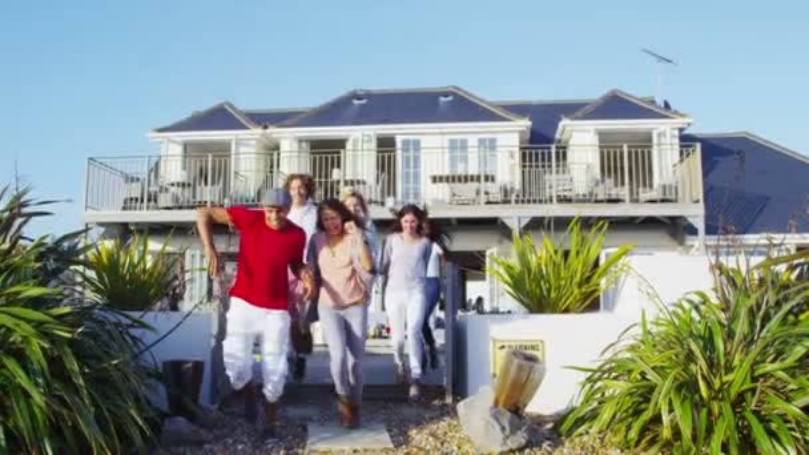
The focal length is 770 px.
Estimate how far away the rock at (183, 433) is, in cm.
455.1
